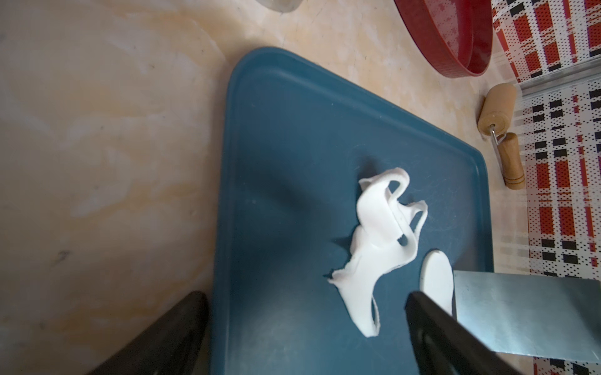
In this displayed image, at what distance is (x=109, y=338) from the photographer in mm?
79

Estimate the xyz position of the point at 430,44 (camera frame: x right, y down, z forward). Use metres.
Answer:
(0.135, -0.140, 0.223)

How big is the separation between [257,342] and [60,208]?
9.7cm

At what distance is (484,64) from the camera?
31.7cm

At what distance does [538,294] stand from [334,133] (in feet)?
0.783

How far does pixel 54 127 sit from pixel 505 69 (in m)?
0.755

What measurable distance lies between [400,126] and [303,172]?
12.1 cm

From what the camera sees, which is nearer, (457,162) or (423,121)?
(423,121)

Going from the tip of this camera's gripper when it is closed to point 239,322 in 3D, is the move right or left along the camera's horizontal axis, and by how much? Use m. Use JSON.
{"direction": "left", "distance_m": 0.031}

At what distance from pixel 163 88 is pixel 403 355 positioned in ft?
0.786

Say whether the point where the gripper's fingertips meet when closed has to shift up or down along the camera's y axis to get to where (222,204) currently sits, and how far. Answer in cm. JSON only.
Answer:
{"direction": "up", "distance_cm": 4.2}

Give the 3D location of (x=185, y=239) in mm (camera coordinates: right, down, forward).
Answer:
(-53, 23, 95)

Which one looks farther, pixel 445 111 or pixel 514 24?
pixel 514 24

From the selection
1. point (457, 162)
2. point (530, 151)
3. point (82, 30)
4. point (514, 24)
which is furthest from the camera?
point (530, 151)

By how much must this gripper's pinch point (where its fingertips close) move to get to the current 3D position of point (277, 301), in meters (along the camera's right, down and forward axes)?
(-0.014, 0.009, 0.019)

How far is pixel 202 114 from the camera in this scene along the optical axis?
10.3cm

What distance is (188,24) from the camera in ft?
0.338

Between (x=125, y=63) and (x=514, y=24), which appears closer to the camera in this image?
(x=125, y=63)

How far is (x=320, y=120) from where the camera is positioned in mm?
142

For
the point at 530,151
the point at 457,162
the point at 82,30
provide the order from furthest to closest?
1. the point at 530,151
2. the point at 457,162
3. the point at 82,30

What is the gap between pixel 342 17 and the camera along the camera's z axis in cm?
17.1

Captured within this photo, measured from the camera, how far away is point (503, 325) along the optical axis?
202mm

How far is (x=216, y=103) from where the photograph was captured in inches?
4.25

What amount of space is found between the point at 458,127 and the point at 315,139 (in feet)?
0.889

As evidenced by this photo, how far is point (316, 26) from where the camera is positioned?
15.3 cm

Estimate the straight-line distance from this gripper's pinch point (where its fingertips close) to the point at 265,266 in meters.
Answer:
0.028

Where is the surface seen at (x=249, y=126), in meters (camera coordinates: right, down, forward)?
(-0.029, -0.030, 0.113)
